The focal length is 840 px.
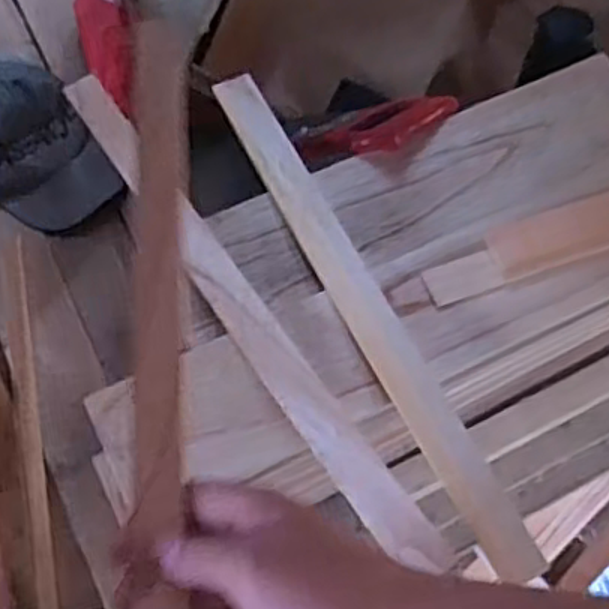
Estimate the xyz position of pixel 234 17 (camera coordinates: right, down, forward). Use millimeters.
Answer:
(-71, -295, 864)

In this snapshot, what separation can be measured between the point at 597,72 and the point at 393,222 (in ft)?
0.874

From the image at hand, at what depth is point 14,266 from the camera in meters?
0.973

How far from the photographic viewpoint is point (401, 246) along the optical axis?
727 mm

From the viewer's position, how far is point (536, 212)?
72.9 centimetres

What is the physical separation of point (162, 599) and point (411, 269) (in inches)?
14.21

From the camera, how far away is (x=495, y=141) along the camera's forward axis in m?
0.778

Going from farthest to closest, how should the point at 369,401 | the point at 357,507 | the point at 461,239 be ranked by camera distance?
1. the point at 461,239
2. the point at 369,401
3. the point at 357,507

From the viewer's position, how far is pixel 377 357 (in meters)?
0.646

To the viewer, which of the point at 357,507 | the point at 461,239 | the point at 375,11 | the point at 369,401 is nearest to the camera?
the point at 357,507

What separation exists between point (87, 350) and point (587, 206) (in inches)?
20.79

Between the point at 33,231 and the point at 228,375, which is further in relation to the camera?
the point at 33,231

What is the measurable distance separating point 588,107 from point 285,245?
322 millimetres

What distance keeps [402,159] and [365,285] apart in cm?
16.0

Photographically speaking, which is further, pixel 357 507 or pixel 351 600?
pixel 357 507

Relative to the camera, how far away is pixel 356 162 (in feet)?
2.522

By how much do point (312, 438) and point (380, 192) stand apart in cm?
24.4

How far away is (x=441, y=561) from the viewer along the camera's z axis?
0.568m

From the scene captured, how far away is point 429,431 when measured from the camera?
61.1 cm

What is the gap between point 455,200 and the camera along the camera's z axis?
0.744 meters

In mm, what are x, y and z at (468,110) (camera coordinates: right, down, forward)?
(158, -187, 800)

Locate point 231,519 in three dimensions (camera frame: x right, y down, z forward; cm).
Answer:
(-3.5, 10.5, 41.8)

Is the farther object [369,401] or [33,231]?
[33,231]
